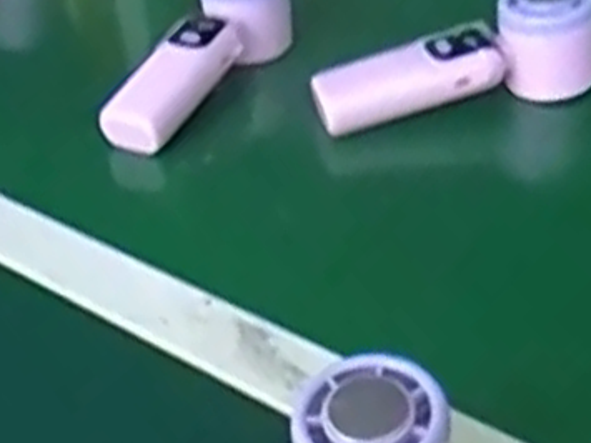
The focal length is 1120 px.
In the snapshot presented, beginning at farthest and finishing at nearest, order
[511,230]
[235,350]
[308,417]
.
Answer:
[511,230] → [235,350] → [308,417]

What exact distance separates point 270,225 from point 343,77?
96 millimetres

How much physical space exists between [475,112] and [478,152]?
0.024m

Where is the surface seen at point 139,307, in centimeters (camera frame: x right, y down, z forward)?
(-7.6, 4.2, 54.0)

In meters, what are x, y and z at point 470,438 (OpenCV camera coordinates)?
(0.069, 0.085, 0.439)

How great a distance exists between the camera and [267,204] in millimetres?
669

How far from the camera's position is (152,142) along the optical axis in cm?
65.2

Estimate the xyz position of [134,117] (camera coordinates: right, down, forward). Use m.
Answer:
(-0.094, -0.060, 0.654)

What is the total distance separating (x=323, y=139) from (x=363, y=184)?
3.6cm

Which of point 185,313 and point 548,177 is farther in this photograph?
point 548,177

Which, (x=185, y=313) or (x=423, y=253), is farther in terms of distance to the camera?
(x=423, y=253)

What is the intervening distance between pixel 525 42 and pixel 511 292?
0.462 ft

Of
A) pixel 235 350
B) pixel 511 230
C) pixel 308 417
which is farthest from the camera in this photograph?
pixel 511 230

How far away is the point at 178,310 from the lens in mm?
532

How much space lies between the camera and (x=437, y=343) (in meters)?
0.652

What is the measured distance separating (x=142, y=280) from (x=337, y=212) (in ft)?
0.504

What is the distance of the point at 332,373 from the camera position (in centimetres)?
41.5

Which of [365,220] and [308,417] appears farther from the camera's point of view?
[365,220]

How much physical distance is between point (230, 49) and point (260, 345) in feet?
0.804

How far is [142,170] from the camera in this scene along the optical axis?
2.203 feet

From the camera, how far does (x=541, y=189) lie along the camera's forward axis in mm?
659

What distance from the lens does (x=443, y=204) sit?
66.5 cm

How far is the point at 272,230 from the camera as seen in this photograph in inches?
26.29
